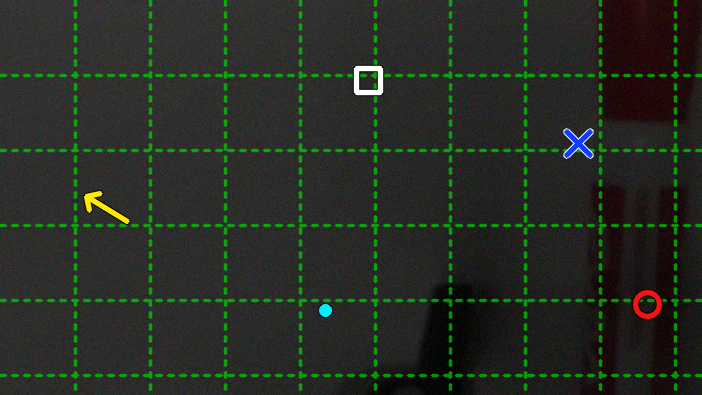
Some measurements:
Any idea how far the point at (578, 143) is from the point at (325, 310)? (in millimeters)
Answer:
roughly 57 mm
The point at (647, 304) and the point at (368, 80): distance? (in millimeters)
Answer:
roughly 65 mm
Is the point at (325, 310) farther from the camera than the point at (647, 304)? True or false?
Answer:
true
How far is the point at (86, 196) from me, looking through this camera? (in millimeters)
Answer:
roughly 169 mm
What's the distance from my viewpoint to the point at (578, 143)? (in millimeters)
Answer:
roughly 158 mm
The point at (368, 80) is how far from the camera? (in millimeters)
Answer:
roughly 161 mm
